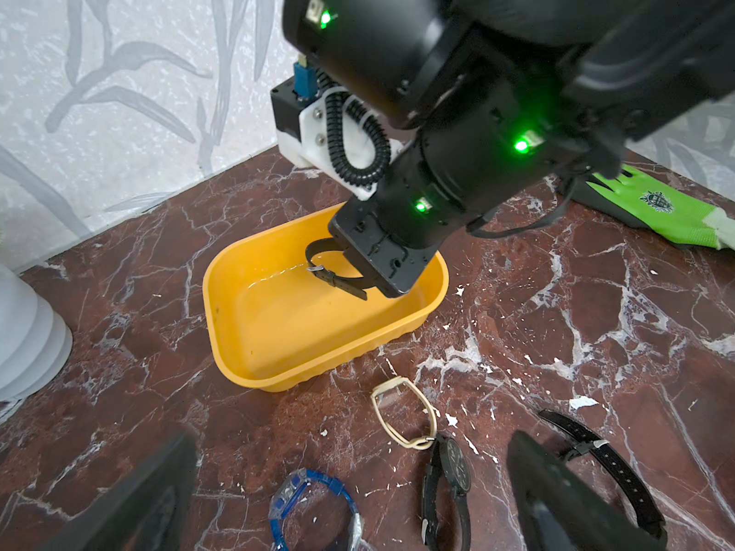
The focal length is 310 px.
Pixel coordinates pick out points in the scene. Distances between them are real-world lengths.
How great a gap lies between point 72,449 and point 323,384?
254 millimetres

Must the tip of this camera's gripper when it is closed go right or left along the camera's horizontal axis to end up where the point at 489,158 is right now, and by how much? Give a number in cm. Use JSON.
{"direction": "right", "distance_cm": 5.4}

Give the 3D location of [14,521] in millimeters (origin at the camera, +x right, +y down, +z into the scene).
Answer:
(-320, 209, 266)

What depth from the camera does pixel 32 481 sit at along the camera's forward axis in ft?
0.925

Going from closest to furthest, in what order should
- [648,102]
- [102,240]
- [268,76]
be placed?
[648,102]
[102,240]
[268,76]

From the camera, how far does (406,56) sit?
110 millimetres

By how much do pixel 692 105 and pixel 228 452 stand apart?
1.210 feet

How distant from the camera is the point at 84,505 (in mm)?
273

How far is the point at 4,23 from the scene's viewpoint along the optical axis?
30.1cm

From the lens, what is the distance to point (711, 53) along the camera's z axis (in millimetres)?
74

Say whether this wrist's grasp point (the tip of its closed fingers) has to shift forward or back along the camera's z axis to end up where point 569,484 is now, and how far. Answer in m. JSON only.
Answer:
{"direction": "back", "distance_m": 0.022}

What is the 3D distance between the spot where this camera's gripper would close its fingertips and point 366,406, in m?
0.237

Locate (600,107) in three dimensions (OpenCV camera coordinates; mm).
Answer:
(67, -45, 92)

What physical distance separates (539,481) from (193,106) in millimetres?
567

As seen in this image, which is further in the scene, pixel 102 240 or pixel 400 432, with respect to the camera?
pixel 102 240

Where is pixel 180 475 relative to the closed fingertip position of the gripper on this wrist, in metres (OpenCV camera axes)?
(-0.049, 0.003, -0.010)

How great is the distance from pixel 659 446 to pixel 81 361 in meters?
0.608

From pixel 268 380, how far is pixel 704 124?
2.316 feet

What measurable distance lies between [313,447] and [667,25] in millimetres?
333

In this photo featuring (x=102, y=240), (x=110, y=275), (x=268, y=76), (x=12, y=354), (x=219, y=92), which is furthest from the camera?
(x=268, y=76)

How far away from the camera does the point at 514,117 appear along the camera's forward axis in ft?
0.374

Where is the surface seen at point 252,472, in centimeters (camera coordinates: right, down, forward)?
(-10.9, 17.4, 28.9)

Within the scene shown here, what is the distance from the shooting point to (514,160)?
125 millimetres

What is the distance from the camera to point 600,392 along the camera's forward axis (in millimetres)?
327

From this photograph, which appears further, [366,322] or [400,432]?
[366,322]

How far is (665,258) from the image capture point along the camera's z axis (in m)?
0.412
